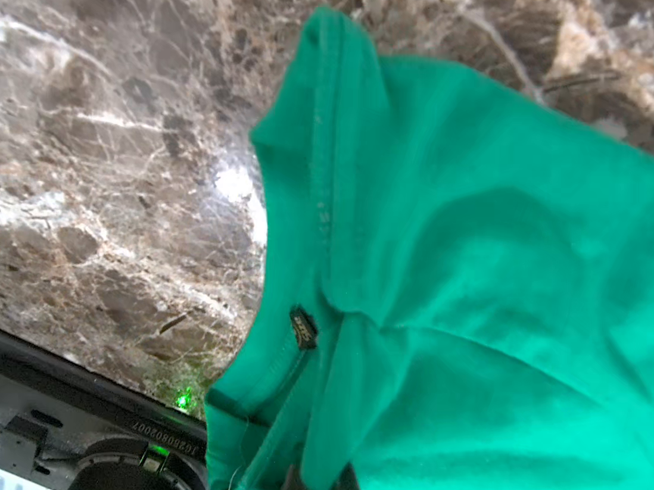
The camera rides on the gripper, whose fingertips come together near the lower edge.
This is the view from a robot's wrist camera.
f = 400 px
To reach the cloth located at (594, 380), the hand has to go right.
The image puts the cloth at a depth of 14.3 cm.
